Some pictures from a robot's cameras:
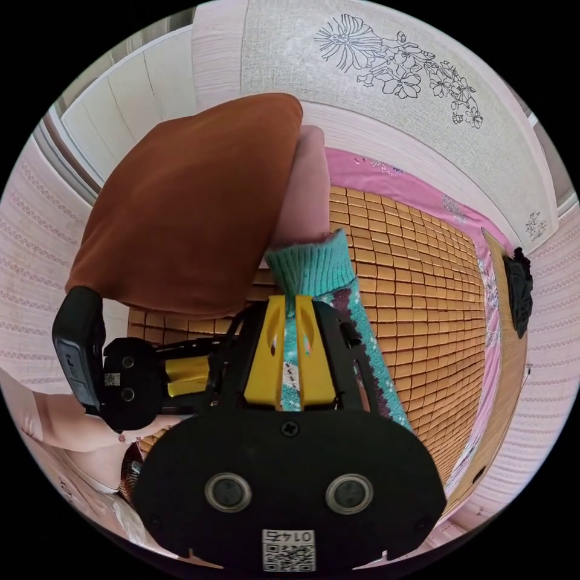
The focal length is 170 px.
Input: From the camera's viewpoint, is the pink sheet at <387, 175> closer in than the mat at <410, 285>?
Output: no
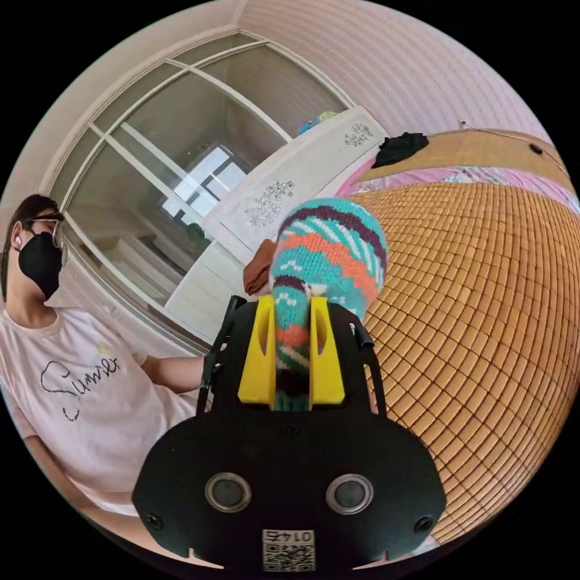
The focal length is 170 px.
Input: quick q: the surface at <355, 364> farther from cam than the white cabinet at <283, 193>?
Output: no
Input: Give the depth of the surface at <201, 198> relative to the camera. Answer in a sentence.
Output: Seen from the camera, the surface at <201, 198> lies at a depth of 1.054 metres.
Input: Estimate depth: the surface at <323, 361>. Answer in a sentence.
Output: The distance between the lens and the surface at <323, 361> is 0.072 metres.
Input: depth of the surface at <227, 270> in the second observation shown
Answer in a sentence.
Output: The distance between the camera and the surface at <227, 270> in the second observation shown comes out to 1.299 metres.
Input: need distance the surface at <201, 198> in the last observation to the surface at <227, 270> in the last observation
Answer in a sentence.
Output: In the real scene, the surface at <201, 198> in the last observation and the surface at <227, 270> in the last observation are separated by 0.608 metres, point to point.
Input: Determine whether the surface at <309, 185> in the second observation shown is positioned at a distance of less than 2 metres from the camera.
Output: yes
